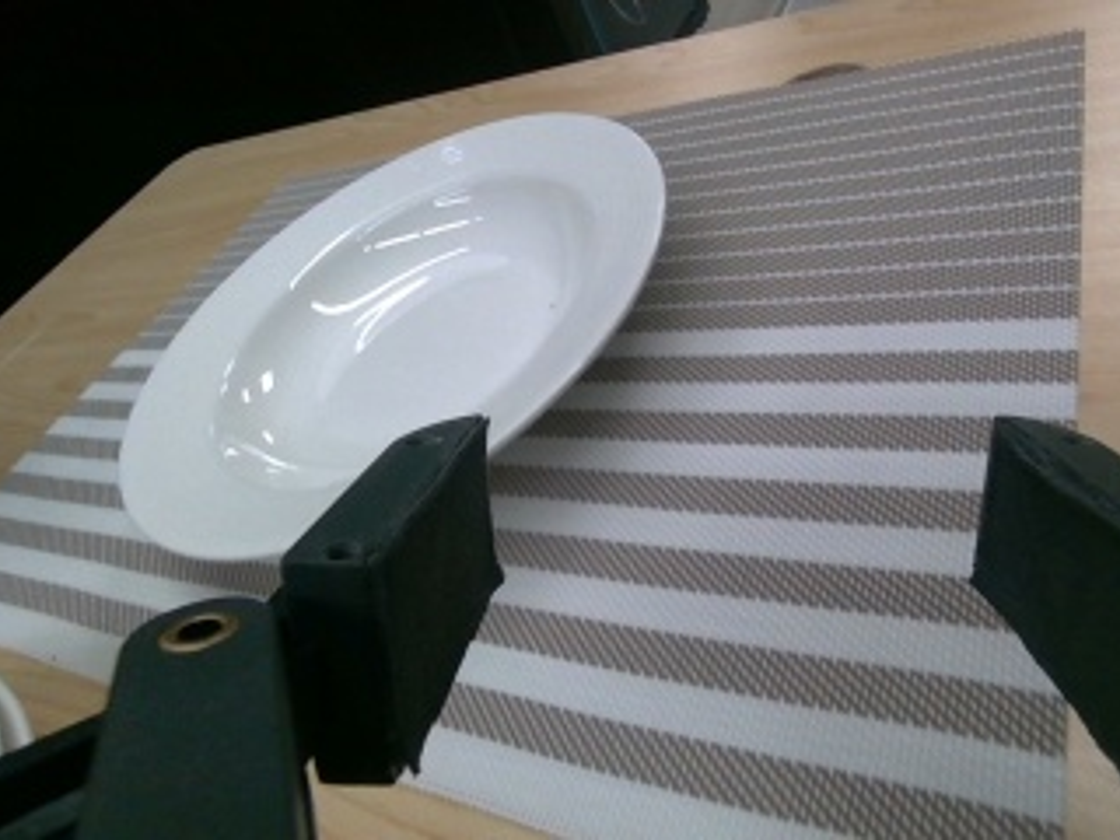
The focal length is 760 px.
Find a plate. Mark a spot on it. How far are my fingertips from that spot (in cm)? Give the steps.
Where the fingertips would meet: at (734, 463), depth ≈ 11.2 cm
Plate: at (425, 306), depth ≈ 31.2 cm
Forward = object depth - fingertip depth = 31.2 - 11.2 = 20.0 cm
Right of the fingertips ≈ -11.1 cm
Down from the fingertips ≈ -5.3 cm
Straight-line distance = sqrt(forward^2 + right^2 + down^2) = sqrt(20.0^2 + (-11.1)^2 + (-5.3)^2) = 23.5 cm
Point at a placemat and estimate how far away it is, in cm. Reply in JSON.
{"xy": [750, 673], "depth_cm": 17.0}
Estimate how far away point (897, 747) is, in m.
0.150
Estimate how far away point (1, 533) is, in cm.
32.9
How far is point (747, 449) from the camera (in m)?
0.211
